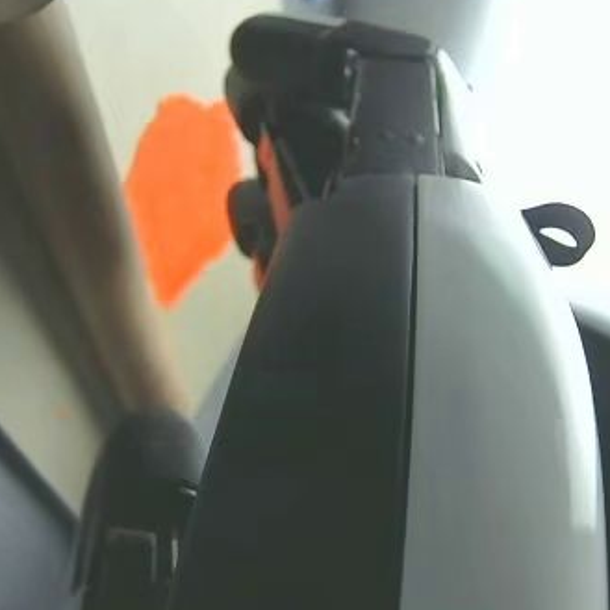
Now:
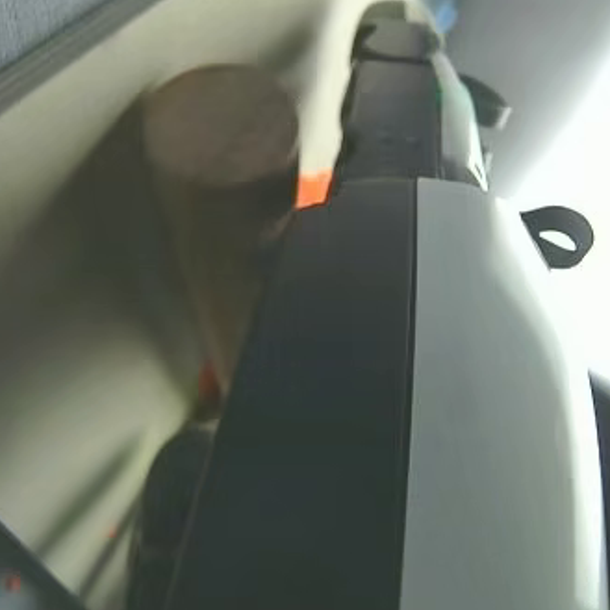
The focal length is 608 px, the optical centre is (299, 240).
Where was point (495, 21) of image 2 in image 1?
out of view
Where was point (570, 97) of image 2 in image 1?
[468, 24]
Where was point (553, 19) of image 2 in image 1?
out of view
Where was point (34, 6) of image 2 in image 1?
out of view
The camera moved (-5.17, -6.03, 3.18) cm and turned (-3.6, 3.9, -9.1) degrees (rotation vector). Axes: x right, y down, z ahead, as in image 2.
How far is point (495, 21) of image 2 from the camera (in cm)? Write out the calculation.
In image 1: out of view, so can't triangulate
Depth: about 33.0 cm
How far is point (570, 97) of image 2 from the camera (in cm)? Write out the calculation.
In image 1: (468, 24)
Lens distortion: small
Without the rotation = (468, 24) rotated by (3.6, -3.9, 9.1) degrees = (463, 11)
Shift in x = 463 - 570 = -107 px
Pixels from centre = 463 - 299 = 164 px
Depth = (focal length * move right - pixels from centre * move ahead) / shift = (608 * (-5.17) - 164 * 3.18) / (-107) = (-3143.36 - 521.52) / (-107) = -3664.88 / (-107) = 34.3 cm
